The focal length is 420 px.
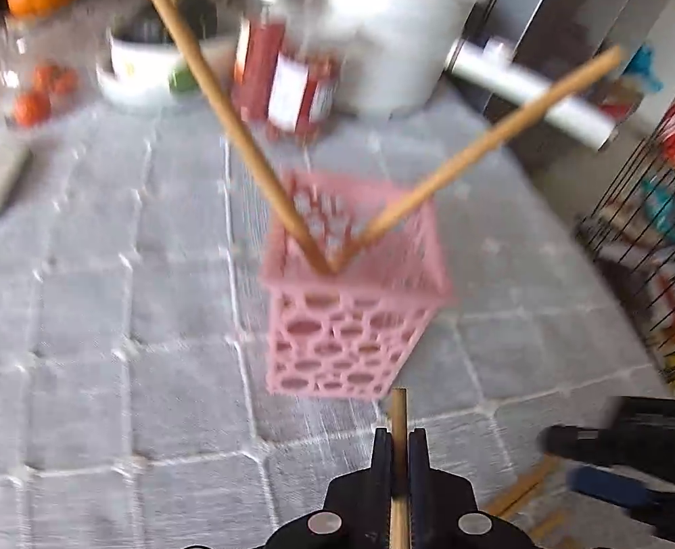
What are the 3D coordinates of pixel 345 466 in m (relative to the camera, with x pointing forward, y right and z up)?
(0.208, 0.002, -0.102)

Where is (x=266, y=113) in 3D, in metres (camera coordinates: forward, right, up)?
(0.389, -0.073, 0.160)

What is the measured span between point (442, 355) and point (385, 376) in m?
0.061

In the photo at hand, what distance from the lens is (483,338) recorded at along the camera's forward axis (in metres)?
0.285

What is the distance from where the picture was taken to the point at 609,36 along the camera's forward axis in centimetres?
68.6

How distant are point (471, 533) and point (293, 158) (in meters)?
0.350

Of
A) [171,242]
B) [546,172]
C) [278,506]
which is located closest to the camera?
[278,506]

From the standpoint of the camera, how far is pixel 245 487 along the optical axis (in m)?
0.191

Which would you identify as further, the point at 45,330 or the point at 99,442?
the point at 45,330

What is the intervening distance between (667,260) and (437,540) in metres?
0.581

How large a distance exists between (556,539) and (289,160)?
363 millimetres

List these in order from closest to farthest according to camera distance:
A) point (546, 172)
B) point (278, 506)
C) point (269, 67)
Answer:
point (278, 506) → point (269, 67) → point (546, 172)

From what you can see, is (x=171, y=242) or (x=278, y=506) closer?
(x=278, y=506)

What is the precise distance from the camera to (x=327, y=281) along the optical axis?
0.166m

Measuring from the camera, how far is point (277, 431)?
0.215m

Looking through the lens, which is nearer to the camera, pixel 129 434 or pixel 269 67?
pixel 129 434

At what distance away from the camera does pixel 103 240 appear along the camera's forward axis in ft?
0.891

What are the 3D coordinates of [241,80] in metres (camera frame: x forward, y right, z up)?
(0.385, -0.102, 0.198)

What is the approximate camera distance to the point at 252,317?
25.8 cm

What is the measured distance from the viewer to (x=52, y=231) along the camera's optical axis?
0.874 ft

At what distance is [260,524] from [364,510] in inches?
5.34

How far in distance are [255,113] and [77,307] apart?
25.3 centimetres

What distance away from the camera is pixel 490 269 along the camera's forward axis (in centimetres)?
33.3
